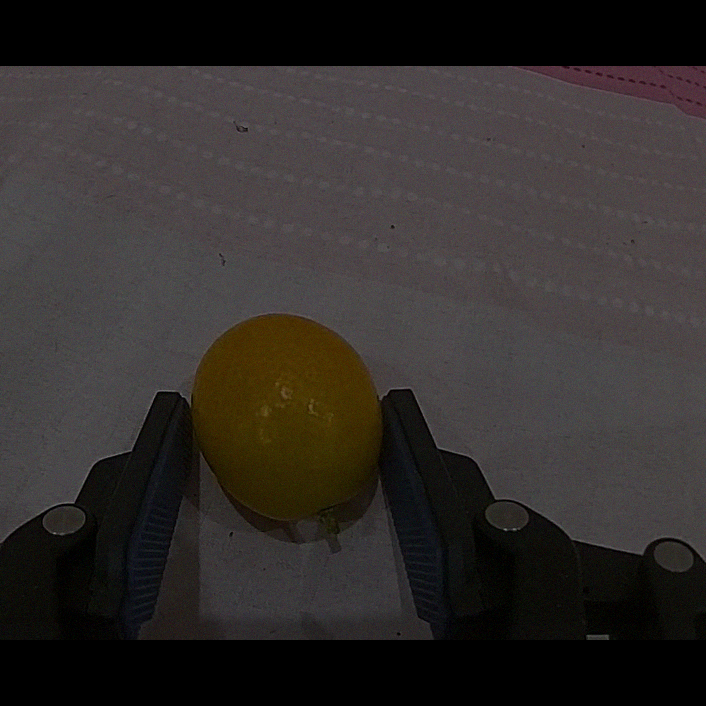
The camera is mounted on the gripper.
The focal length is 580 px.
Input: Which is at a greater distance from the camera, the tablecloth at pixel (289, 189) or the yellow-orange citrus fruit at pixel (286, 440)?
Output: tablecloth
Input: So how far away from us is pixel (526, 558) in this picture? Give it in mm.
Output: 74
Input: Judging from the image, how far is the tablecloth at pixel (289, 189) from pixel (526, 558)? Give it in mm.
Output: 126
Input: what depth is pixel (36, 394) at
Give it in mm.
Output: 124
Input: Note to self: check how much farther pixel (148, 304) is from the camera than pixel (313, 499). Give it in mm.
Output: 42
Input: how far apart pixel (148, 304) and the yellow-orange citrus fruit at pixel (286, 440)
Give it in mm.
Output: 66
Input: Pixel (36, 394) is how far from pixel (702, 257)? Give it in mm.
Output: 202
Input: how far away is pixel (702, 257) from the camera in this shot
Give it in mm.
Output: 168
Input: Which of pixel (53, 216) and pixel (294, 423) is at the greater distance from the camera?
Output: pixel (53, 216)
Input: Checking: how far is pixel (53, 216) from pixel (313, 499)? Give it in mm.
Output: 116
